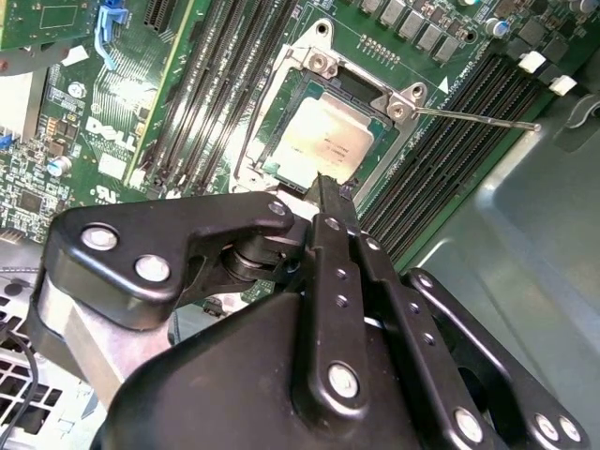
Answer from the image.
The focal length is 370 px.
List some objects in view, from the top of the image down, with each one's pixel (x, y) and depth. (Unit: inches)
1. blue plastic clip: [109, 13], 6.1 in
2. green computer motherboard: [201, 97], 7.2 in

